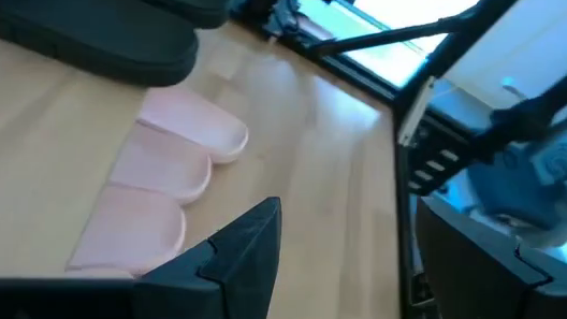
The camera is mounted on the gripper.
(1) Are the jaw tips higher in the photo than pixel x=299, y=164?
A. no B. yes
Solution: A. no
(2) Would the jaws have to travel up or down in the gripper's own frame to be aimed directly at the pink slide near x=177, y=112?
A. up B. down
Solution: B. down
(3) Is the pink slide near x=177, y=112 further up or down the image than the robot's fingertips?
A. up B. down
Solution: A. up
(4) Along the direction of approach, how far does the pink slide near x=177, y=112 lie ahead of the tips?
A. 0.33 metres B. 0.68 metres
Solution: A. 0.33 metres
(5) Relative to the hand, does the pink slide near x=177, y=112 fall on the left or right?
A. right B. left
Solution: B. left
